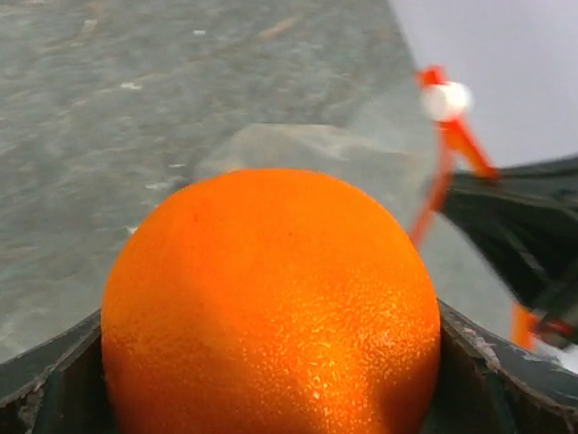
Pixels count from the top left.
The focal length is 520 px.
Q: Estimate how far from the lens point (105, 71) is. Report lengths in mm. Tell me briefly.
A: Along the camera's viewing axis, point (105, 71) is 434 millimetres out.
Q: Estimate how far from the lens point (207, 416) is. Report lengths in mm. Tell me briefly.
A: Along the camera's viewing axis, point (207, 416) is 86 millimetres out.
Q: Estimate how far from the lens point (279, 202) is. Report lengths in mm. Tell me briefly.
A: Along the camera's viewing axis, point (279, 202) is 99 millimetres out.
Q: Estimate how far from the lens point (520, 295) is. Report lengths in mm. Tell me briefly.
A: Along the camera's viewing axis, point (520, 295) is 243 millimetres out.
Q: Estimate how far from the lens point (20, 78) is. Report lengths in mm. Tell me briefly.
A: Along the camera's viewing axis, point (20, 78) is 385 millimetres out.
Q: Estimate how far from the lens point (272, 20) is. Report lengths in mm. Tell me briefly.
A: Along the camera's viewing axis, point (272, 20) is 588 millimetres out.
